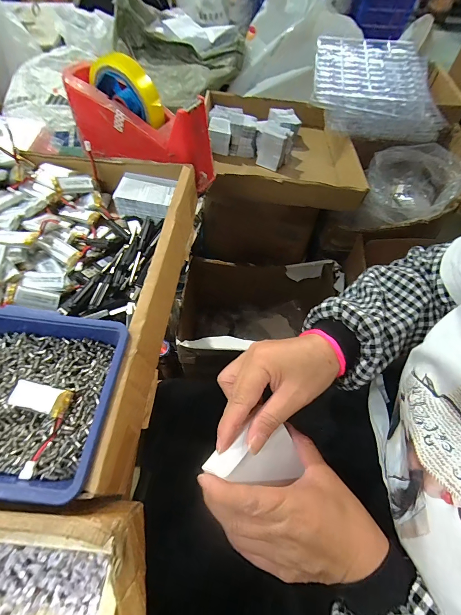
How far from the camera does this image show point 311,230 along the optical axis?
0.794 m

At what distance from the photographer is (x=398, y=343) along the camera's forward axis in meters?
0.275

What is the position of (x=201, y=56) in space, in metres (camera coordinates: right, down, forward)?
(-0.112, -0.960, 1.114)

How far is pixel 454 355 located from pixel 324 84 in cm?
71.5

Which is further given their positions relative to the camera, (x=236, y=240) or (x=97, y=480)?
(x=236, y=240)

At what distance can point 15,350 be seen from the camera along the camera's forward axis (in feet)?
0.777

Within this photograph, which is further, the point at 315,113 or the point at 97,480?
the point at 315,113

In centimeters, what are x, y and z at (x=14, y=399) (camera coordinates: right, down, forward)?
(-16.0, 6.8, 21.5)

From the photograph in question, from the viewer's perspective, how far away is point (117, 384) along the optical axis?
0.701 ft

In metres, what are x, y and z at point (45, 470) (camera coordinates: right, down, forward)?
(-0.122, 0.107, 0.192)

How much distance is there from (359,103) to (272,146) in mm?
212

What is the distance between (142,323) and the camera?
0.788 ft

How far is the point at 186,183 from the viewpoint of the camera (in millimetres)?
337

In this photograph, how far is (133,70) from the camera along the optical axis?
32.6 centimetres

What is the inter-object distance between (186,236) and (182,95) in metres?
1.016

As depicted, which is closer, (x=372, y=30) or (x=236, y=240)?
(x=236, y=240)

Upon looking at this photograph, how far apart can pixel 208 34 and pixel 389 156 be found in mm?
907

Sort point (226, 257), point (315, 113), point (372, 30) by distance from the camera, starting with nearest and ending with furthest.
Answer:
point (315, 113)
point (226, 257)
point (372, 30)

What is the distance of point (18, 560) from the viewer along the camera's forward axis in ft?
0.629

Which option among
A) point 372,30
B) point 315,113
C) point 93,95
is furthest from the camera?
point 372,30

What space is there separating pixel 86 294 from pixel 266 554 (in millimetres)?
272

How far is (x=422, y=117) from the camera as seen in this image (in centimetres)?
65.0

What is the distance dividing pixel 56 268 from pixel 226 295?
0.740 m
